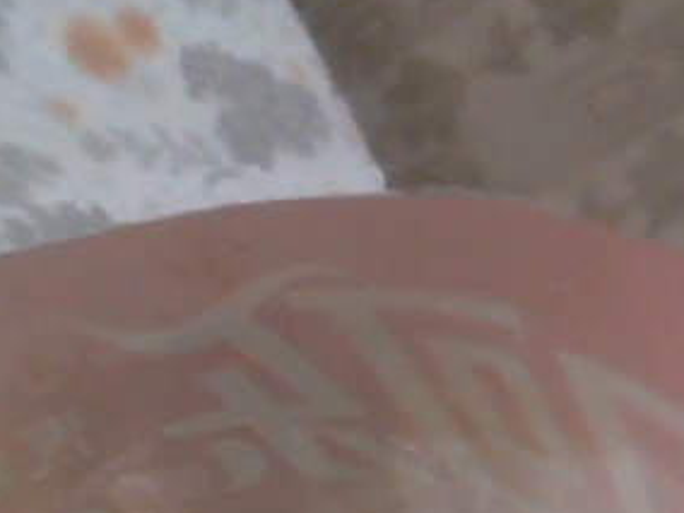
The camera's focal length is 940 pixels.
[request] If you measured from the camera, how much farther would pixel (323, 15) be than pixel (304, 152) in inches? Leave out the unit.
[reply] 5.7
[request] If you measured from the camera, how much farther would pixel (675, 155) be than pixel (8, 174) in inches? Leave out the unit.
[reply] 8.3
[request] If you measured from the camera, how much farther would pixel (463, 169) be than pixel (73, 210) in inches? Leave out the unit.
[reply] 10.9
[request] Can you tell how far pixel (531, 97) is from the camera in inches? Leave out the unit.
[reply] 26.6
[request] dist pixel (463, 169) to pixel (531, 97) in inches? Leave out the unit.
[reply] 2.9
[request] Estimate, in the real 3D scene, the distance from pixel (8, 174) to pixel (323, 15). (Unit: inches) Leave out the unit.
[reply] 15.4
